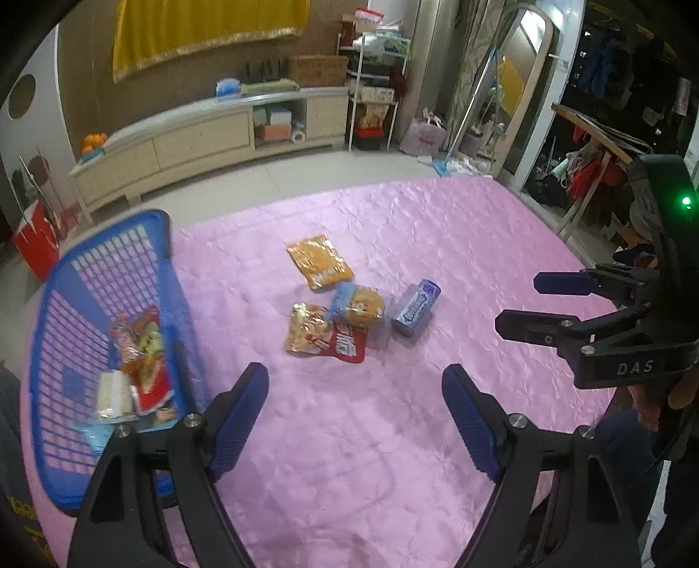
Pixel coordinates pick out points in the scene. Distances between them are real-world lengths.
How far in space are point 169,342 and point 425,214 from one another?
427mm

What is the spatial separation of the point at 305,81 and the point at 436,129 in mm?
880

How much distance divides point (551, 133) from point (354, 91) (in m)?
1.32

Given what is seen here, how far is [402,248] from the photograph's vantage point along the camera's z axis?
1.260 feet

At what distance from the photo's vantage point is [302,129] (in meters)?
1.33

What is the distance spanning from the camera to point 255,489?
0.18 m

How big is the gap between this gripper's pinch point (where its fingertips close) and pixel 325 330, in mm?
150

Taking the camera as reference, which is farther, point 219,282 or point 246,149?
point 246,149

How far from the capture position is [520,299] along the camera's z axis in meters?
0.35

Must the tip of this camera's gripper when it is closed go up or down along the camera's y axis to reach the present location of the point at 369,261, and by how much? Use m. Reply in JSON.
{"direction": "up", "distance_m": 0.077}

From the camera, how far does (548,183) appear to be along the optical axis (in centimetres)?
142.9

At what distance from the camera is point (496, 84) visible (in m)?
1.59

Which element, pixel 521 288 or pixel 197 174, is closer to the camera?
pixel 521 288

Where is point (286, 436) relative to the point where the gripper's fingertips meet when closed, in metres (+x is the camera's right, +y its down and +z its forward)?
(-0.061, 0.098, 0.086)

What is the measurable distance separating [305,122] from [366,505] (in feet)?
5.41

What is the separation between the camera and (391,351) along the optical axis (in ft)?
0.93

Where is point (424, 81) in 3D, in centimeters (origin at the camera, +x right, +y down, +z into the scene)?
(45.6, -135.5, 127.1)

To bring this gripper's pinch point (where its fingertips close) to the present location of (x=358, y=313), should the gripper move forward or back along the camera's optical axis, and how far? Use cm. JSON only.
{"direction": "forward", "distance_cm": 14.2}

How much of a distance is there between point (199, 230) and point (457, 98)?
6.184ft

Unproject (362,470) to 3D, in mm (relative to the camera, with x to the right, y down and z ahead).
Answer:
(8, 161, 204)

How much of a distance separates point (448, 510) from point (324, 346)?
0.21 meters

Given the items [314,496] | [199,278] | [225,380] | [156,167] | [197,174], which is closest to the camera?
[314,496]

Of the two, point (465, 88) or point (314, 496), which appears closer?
point (314, 496)

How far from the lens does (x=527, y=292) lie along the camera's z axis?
0.36 meters

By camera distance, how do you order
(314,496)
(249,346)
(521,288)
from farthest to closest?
1. (521,288)
2. (249,346)
3. (314,496)

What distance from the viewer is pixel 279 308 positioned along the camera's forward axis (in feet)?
0.99

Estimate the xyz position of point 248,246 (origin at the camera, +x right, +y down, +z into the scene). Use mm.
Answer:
(-148, -65, 355)
